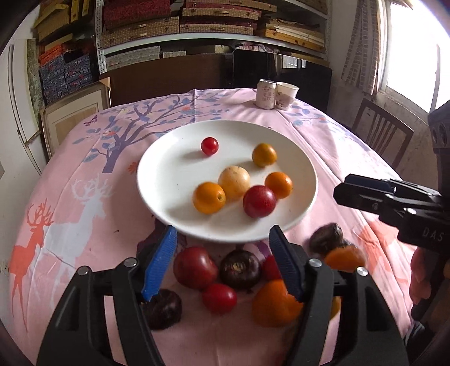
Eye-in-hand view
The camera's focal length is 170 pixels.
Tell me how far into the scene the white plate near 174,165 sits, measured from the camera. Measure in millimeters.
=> Roughly 265 mm.
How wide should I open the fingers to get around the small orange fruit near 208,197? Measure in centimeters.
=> About 3.6 cm.
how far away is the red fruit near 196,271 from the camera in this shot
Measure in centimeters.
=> About 13.1 cm.
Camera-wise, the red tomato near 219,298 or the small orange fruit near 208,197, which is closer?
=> The nearer one is the red tomato.
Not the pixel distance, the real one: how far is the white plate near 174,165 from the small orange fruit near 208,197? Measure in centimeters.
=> Roughly 11.1 cm in a straight line.
